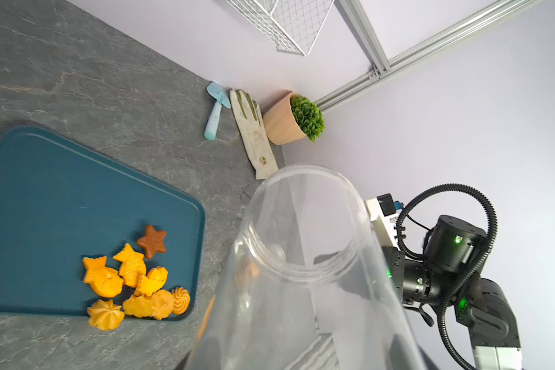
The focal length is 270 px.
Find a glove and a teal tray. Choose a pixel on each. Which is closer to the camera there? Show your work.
Glove: at (254, 135), depth ≈ 78.2 cm
Teal tray: at (38, 221), depth ≈ 33.6 cm
Depths: 33.6 < 78.2
Closer to the camera: teal tray
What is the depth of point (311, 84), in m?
0.828
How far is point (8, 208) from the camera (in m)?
0.316
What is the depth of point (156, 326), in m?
0.424
